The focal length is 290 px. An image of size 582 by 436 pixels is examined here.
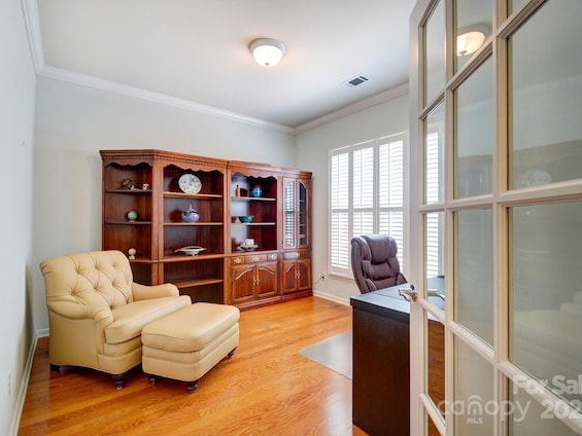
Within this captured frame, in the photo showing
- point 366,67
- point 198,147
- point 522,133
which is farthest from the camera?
point 198,147

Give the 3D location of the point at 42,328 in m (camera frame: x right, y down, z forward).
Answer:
(-2.65, 1.18, 3.03)

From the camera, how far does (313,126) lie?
4.71m

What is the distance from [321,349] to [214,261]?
193 cm

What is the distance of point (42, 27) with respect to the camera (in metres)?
2.36

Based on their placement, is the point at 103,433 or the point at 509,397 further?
the point at 103,433

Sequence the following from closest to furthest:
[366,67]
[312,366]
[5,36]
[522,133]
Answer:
[522,133] < [5,36] < [312,366] < [366,67]

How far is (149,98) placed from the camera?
3.59m

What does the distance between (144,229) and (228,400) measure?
7.69 feet

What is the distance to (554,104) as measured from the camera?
1.86ft

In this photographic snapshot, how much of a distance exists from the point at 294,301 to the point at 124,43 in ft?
12.1

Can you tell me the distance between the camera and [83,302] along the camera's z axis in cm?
239

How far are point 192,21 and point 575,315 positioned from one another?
9.18ft

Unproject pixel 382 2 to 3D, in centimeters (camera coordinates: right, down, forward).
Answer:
(67, -159, 211)

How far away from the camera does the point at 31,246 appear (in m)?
2.85

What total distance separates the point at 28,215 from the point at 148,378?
1.82 m

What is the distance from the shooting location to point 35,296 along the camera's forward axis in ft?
9.72

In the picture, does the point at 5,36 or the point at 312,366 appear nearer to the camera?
the point at 5,36

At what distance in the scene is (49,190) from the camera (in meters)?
3.02

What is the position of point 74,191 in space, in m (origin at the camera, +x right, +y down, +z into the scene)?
(-2.40, -0.29, 3.16)

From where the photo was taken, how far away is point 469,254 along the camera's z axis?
848 millimetres

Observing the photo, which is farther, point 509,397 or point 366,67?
point 366,67

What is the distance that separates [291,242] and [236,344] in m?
2.07
